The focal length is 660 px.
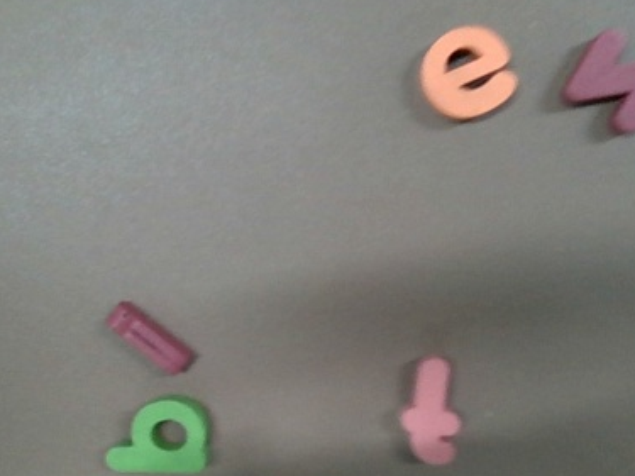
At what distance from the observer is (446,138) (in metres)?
0.205

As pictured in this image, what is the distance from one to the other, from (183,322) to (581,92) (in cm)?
13.8

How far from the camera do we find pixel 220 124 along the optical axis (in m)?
0.205

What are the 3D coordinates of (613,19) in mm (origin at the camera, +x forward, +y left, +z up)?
(204, -86, 64)

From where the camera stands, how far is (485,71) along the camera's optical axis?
0.197 m

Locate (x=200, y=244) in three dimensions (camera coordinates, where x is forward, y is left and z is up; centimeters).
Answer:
(20.7, 3.7, -0.2)

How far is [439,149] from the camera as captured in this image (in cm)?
20.6

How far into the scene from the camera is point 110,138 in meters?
0.205

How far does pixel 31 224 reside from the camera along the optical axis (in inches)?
8.10

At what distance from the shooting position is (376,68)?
20.4 cm

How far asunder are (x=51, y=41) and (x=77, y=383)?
0.110m

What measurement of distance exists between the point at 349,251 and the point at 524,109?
0.220ft

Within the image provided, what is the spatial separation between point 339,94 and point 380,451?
0.374 ft

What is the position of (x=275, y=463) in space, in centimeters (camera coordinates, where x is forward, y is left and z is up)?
(21.1, 1.4, -7.4)

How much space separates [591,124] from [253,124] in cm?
10.2

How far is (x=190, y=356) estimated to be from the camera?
0.204 metres

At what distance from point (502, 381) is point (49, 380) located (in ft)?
0.483

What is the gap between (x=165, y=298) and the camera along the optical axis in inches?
8.18
